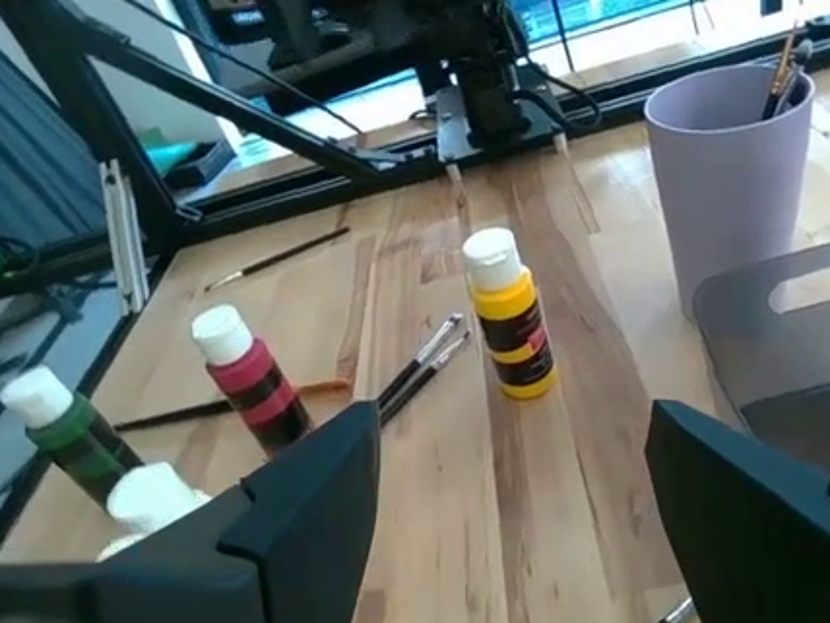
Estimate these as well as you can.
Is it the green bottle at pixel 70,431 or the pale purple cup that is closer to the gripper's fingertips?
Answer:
The pale purple cup.
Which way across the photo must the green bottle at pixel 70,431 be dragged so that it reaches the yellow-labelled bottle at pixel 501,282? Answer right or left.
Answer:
Right.
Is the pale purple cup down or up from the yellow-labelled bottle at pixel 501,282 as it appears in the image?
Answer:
Up.
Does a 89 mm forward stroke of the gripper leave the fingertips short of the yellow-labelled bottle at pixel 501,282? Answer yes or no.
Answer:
Yes.
